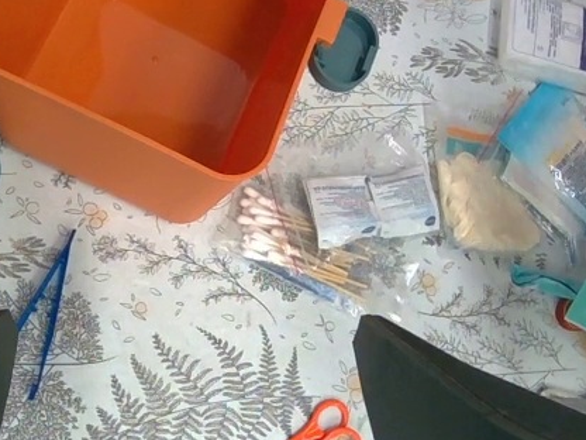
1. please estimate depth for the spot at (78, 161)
approx. 34.2 centimeters
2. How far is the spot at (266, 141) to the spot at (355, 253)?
approx. 16.2 centimeters
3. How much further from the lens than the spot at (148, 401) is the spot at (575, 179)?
approx. 14.8 centimeters
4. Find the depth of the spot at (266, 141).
approx. 30.6 centimeters
